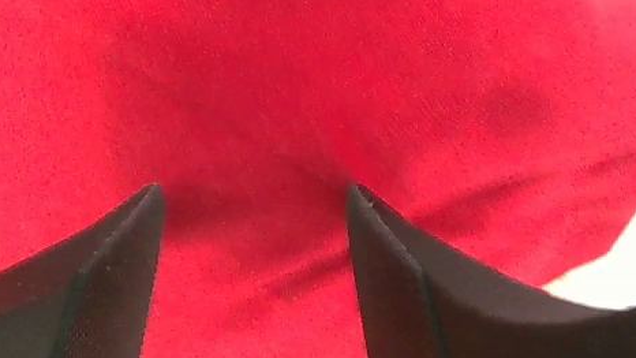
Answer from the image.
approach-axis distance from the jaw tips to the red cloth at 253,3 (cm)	2.9
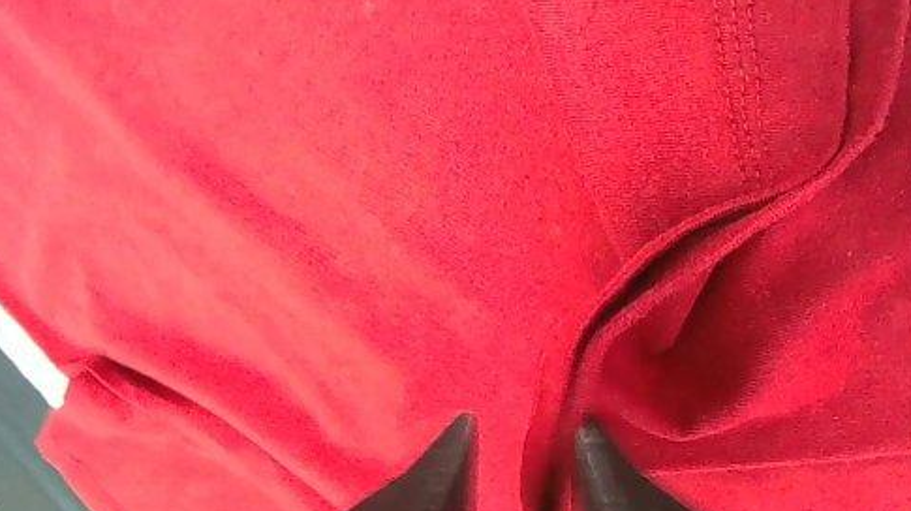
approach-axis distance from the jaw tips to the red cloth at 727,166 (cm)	4.5
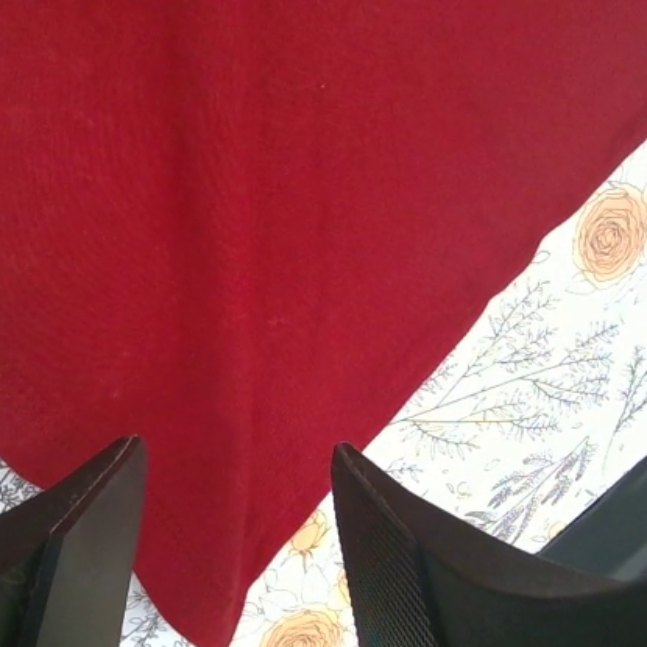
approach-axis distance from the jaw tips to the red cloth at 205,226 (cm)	7.9
